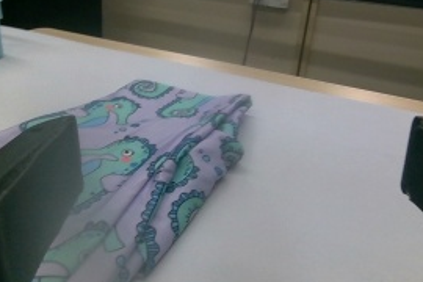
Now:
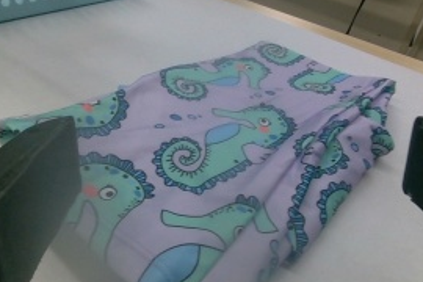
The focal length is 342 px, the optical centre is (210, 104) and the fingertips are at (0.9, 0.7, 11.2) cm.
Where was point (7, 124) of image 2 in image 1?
out of view
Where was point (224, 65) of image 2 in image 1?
[94, 107]
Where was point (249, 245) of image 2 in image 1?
[96, 265]
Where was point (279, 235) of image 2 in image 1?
[127, 250]
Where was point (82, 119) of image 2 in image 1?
out of view
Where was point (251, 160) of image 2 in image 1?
[107, 189]
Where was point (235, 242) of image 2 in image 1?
[81, 266]
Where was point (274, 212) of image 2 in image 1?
[124, 230]
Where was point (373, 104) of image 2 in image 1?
[228, 118]
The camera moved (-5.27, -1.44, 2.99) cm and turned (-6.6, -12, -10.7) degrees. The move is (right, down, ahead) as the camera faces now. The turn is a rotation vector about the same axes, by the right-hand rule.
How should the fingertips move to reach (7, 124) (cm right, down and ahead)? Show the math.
In image 1: out of view, so can't triangulate
Estimated depth ≈ 18.1 cm
Right of the camera ≈ -10.9 cm
Down from the camera ≈ 1.1 cm
Offset = (right, down, depth) − fingertips = (-10.9, 1.1, 18.1) − (0.9, 0.7, 11.2) = (-11.8, 0.4, 6.9) cm
Would closing now pinch that exact spot? no
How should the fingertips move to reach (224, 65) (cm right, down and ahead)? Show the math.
In image 1: (94, 107)
Lens distortion: small
Corrected for the turn = (94, 107) rotated by (6.6, 12, 10.7) degrees = (174, 54)
Shift in x = 174 − 224 = -50 px
Pixels from centre = 174 − 210 = -36 px
Depth = (focal length × move right − pixels from centre × move ahead) ÷ shift = (342 × (-5.27) − (-36) × 2.99) ÷ (-50) = (-1802.34 − (-107.64)) ÷ (-50) = -1694.7 ÷ (-50) = 33.9 cm
Right of the camera = (x − centre x) × depth ÷ focal length = (224 − 210) × 33.9 ÷ 342 = 1.4 cm
Down from the camera = (y − centre y) × depth ÷ focal length = (65 − 104) × 33.9 ÷ 342 = -3.9 cm
Offset = (right, down, depth) − fingertips = (1.4, -3.9, 33.9) − (0.9, 0.7, 11.2) = (0.5, -4.6, 22.7) cm
Would closing now pinch that exact spot? no
